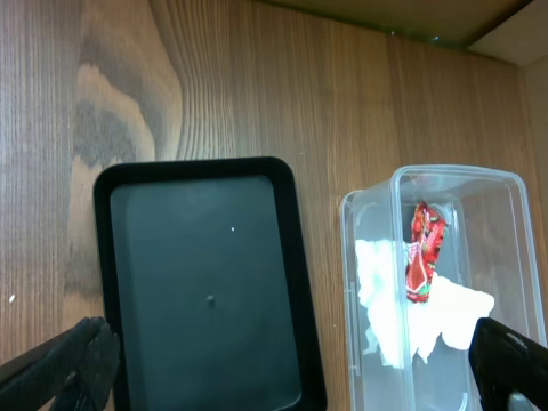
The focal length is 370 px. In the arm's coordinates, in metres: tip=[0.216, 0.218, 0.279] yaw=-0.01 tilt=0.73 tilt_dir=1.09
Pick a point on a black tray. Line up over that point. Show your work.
Black tray: at (208, 291)
Where the gripper would land: (178, 290)
Offset right in the image ≈ 0.029 m
Offset up in the image ≈ -0.002 m
Image right, in the arm's axes = (cos(yaw), sin(yaw)) = (cos(-0.01), sin(-0.01)) = (1.000, -0.010)
Image up, in the arm's axes = (-sin(yaw), cos(yaw)) = (0.010, 1.000)
Move = offset right * image right + offset up * image up = 0.029 * (1.000, -0.010) + (-0.002) * (0.010, 1.000) = (0.029, -0.002) m
New position = tip + move = (0.216, 0.218) + (0.029, -0.002) = (0.245, 0.216) m
Length of the move = sqrt(0.029^2 + (-0.002)^2) = 0.029 m
Lined up before moving (within 0.02 m)? 0.029 >= 0.02, so no
